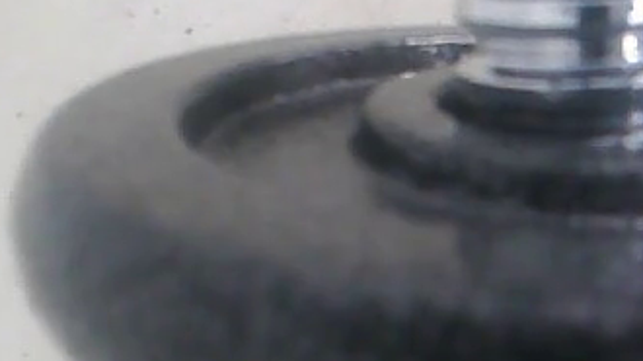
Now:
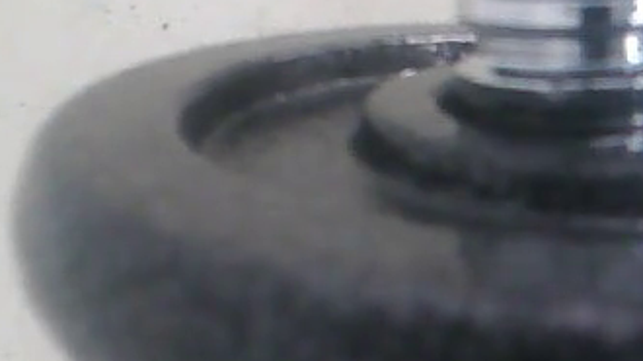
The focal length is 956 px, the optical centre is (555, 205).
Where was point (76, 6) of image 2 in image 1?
[101, 10]
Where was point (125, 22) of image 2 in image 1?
[149, 26]
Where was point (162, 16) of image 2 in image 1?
[186, 21]
